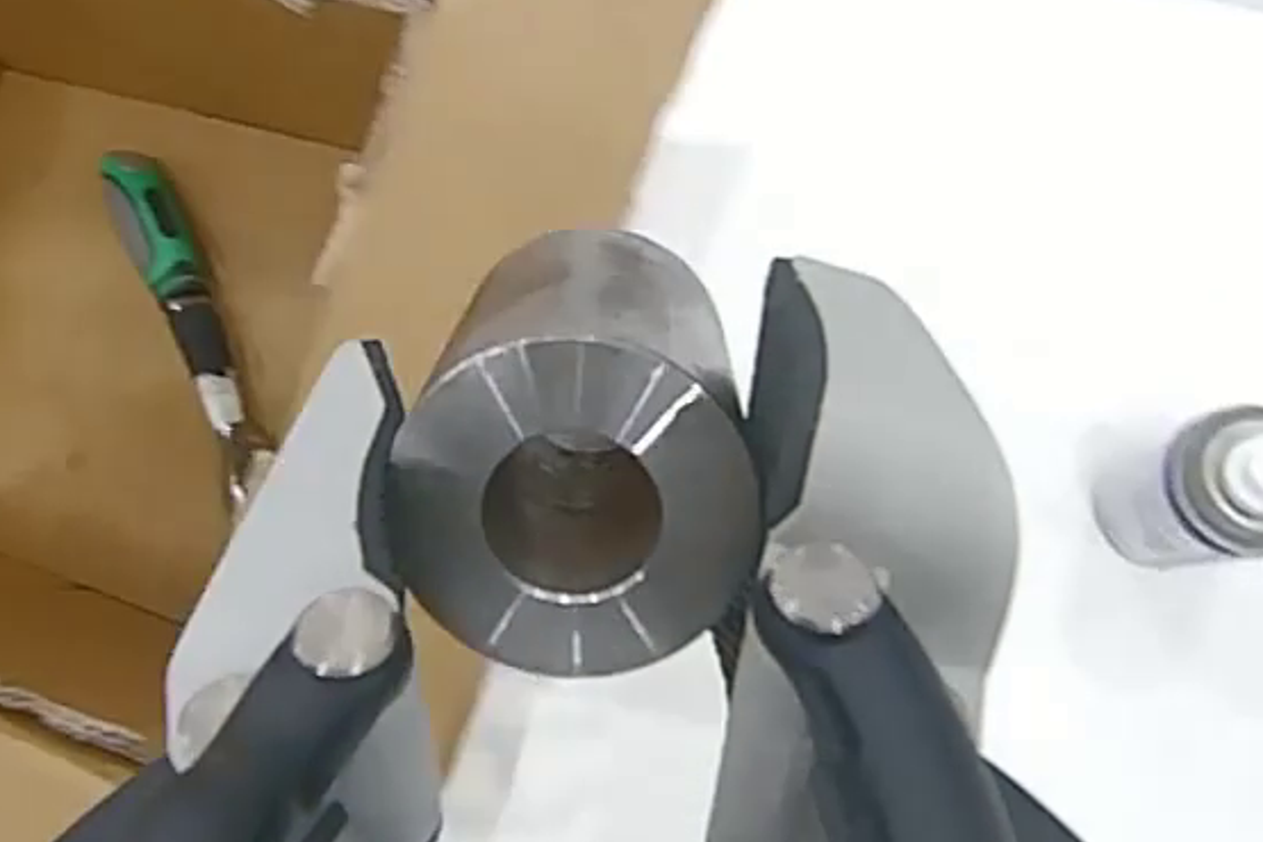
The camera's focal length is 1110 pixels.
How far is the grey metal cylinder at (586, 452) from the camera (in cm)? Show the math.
Actual size ≈ 3.5 cm
Edges: (390, 499), (737, 416)
Size in pixels = √((737 - 390)² + (499 - 416)²) = 357 px
Distance = focal length × actual size / size in pixels = 1110 × 3.5 / 357 = 10.9 cm
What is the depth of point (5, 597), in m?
0.409
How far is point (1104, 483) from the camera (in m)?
0.400
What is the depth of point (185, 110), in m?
0.509
